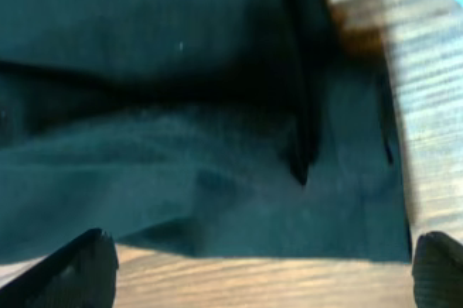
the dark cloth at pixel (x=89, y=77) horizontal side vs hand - left
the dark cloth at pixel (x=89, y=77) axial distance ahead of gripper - 11 cm
